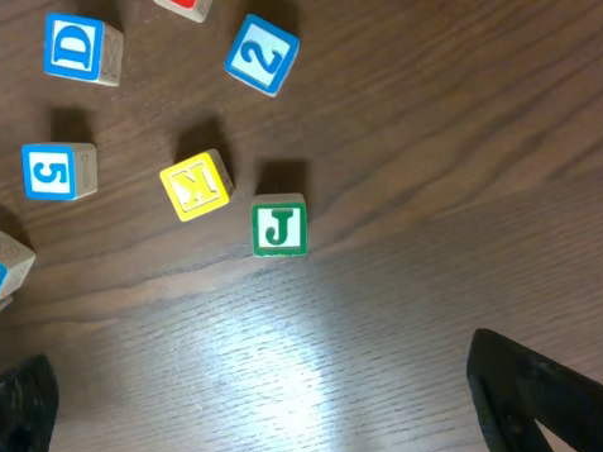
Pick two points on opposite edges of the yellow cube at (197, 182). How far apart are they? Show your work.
Actual size ≈ 3.0 cm
Endpoints: (187, 160), (210, 211)
Size in the image = √((210 − 187)² + (211 − 160)²) = 56 px
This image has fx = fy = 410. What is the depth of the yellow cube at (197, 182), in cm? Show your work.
Depth = focal length × actual size ÷ size in the image = 410 × 3.0 ÷ 56 = 22.0 cm
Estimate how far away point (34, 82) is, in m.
0.24
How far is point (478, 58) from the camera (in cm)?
22.3
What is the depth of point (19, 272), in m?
0.26
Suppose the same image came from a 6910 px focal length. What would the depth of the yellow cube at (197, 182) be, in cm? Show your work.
Depth = focal length × actual size ÷ size in the image = 6910 × 3.0 ÷ 56 = 370.2 cm
